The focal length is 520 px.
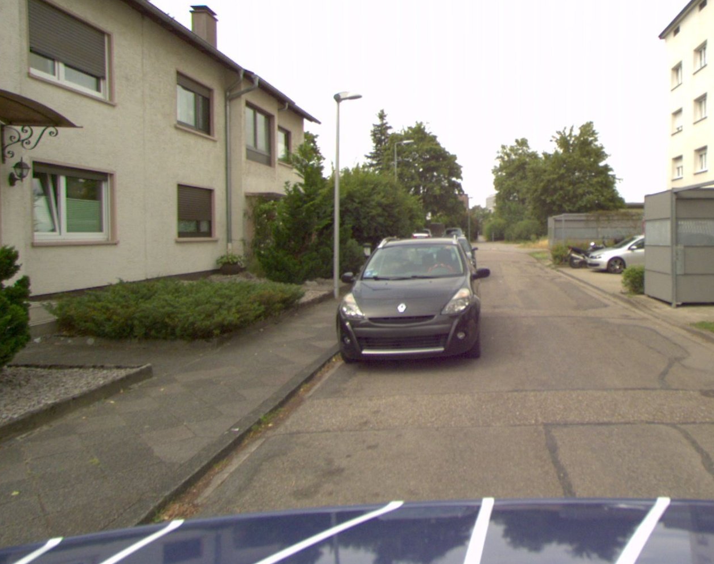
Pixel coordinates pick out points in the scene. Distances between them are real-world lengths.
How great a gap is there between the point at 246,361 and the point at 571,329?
5.05 metres

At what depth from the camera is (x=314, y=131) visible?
50727 millimetres

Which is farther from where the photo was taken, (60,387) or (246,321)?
(246,321)

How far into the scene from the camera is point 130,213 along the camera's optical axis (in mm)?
12354

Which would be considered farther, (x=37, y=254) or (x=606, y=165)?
(x=606, y=165)

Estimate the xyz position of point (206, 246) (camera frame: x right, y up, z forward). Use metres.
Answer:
(-3.70, 1.00, 15.34)

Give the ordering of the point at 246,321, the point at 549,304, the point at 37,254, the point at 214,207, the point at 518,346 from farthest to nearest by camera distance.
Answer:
1. the point at 214,207
2. the point at 549,304
3. the point at 37,254
4. the point at 246,321
5. the point at 518,346

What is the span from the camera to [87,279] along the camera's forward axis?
11.3 metres

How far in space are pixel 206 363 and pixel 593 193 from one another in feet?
81.1

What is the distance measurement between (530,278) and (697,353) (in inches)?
452

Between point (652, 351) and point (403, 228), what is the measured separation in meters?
20.3

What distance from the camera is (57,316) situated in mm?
7778

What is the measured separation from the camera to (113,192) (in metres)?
11.8

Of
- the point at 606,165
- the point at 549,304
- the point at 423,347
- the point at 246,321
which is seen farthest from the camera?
the point at 606,165

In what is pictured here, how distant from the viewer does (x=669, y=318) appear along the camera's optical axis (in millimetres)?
8637

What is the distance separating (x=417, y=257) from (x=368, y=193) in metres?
18.3

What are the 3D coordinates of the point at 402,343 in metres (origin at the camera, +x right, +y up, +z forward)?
(0.55, -0.65, 5.58)

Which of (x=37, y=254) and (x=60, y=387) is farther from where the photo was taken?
(x=37, y=254)

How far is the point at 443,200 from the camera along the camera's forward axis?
149 ft

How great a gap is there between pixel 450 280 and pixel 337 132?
18.1 feet

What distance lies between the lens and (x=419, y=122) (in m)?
46.3

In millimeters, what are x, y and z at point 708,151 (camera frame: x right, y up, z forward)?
(18035, 6668, 22780)

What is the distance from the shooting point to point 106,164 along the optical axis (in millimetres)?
11635
